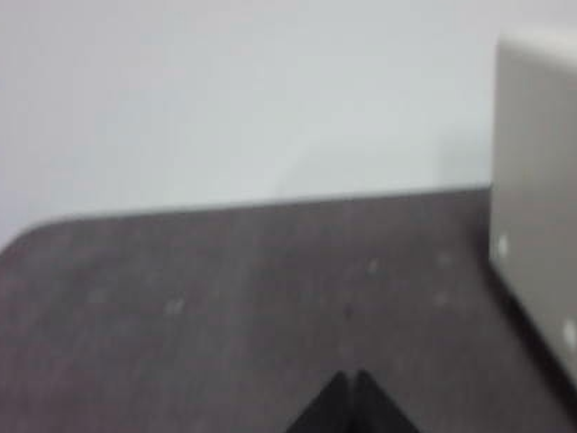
Work out how far the point at (313, 122) is from the camera's viewpoint. Use mm. Roughly is fine. Just the number. -> 727
What's the range from the camera to the point at (382, 411) in mm? Roughly is fine. Just the number. -> 99
Which is the closer of the two, the point at (235, 311) or the point at (525, 388)? -> point at (525, 388)
Can you tell how far the point at (87, 104) is from the camera in mm? Roughly is fine. Just the number. -> 724
The point at (256, 373) is how far from the point at (313, 122) in mm? Roughly is fine. Just the number. -> 369
Judging from the image, how far is the point at (87, 104) from the point at (235, 311) in mm? Roughly is fine. Just the number. -> 335
Is the point at (552, 16) less than 2000 millimetres from the camera? -> yes
distance camera the point at (256, 373)
Use mm. Roughly is fine. Just the number. -> 431
